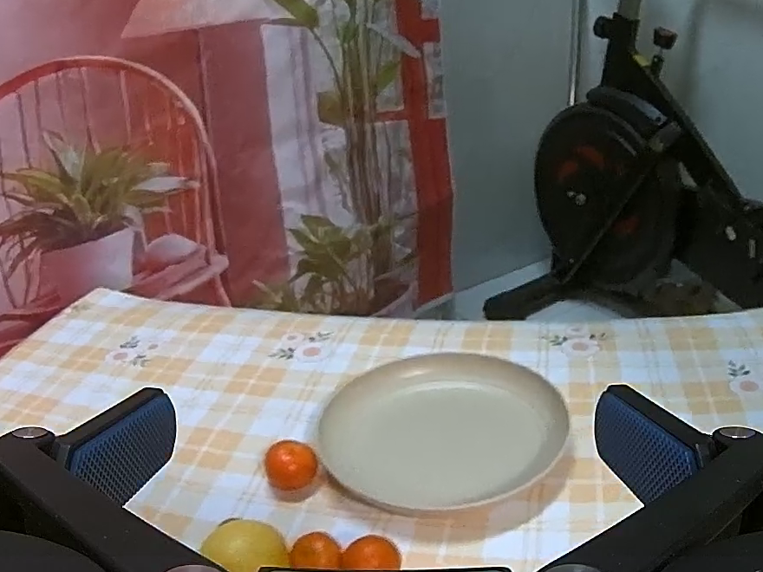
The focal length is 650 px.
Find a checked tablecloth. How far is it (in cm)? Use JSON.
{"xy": [692, 380], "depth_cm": 53.2}
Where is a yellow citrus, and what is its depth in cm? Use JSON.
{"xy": [244, 551], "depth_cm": 34.9}
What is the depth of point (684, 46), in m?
1.50
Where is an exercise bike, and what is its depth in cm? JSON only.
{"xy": [683, 188], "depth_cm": 134.3}
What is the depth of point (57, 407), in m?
0.57
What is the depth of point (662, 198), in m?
1.35
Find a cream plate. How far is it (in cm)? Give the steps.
Location: (443, 432)
Endpoints: (315, 451), (568, 415)
Apparent size = √((568 − 315)² + (451 − 415)²) = 256 px
Real size ≈ 19.8 cm
Distance = focal length × real size ÷ apparent size = 650 × 19.8 ÷ 256 = 50.3 cm
